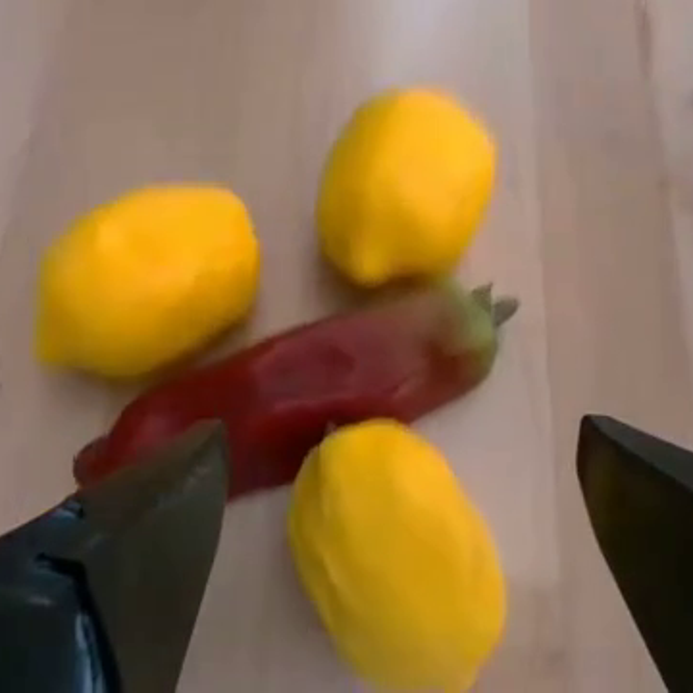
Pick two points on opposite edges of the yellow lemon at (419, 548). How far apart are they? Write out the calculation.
True span ≈ 4.5 cm
Edge pixels: (316, 606), (479, 516)
Apparent span = sqrt((479 - 316)^2 + (606 - 516)^2) = 186 px
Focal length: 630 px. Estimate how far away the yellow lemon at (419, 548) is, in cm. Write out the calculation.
Depth = focal length * true span / apparent span = 630 * 4.5 / 186 = 15.2 cm
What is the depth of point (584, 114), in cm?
25.1
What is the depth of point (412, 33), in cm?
26.0
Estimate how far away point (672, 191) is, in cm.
24.1
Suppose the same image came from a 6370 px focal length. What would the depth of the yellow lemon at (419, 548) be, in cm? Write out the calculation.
Depth = focal length * true span / apparent span = 6370 * 4.5 / 186 = 154.1 cm
